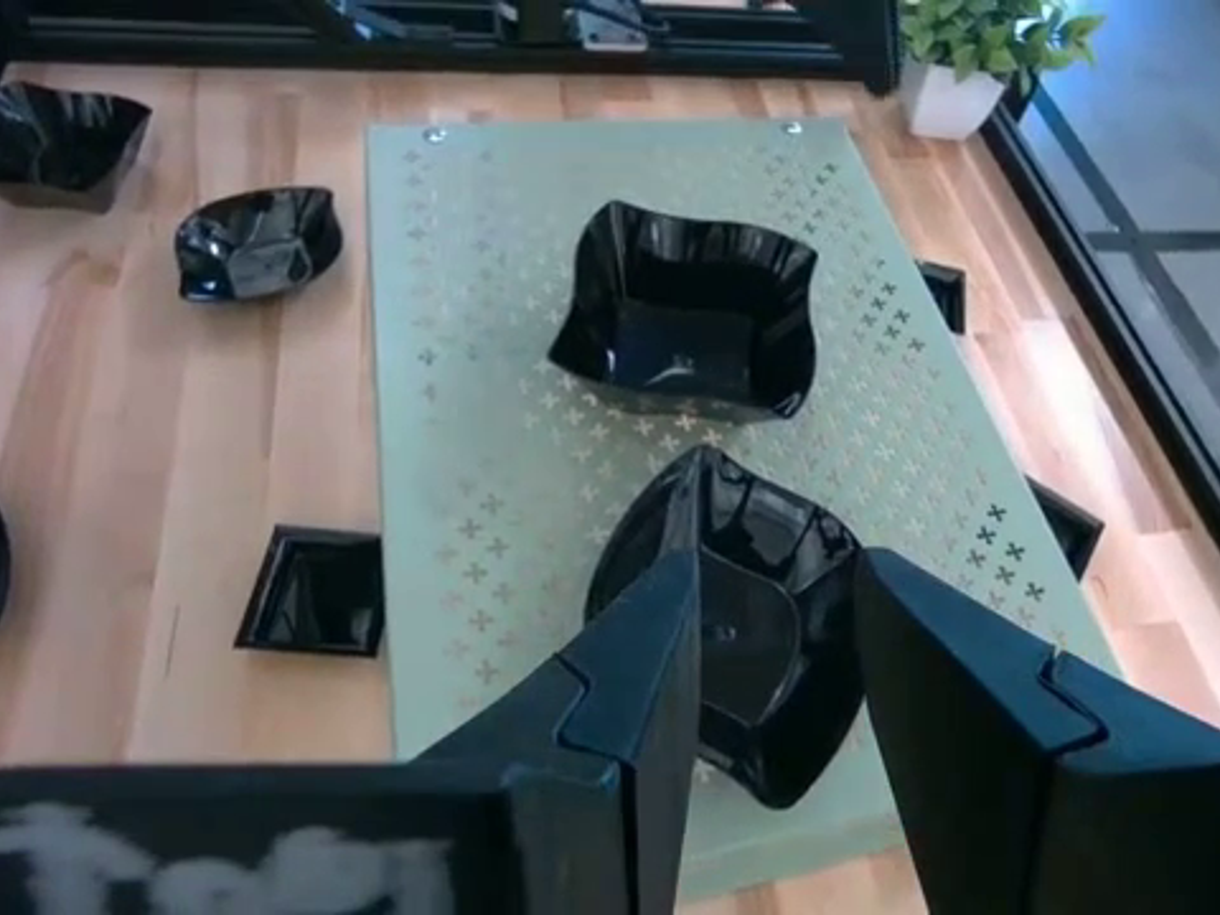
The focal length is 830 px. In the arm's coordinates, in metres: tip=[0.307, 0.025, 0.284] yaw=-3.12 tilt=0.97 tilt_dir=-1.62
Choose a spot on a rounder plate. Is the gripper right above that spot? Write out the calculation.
Rounder plate: pixel (761, 646)
Spot straight below the gripper: (669, 894)
Error right in the image ~ 0.015 m
Error up in the image ~ 0.044 m
Image right, in the arm's axes = (cos(yaw), sin(yaw)) = (cos(-3.12), sin(-3.12)) = (-1.000, -0.022)
Image up, in the arm's axes = (-sin(yaw), cos(yaw)) = (0.022, -1.000)
Move = error right * image right + error up * image up = 0.015 * (-1.000, -0.022) + 0.044 * (0.022, -1.000) = (-0.014, -0.044) m
New position = tip + move = (0.307, 0.025) + (-0.014, -0.044) = (0.293, -0.019) m
Distance to move = sqrt((-0.014)**2 + (-0.044)**2) = 0.046 m
Lined up (within 0.02 m)? 0.046 >= 0.02, so no
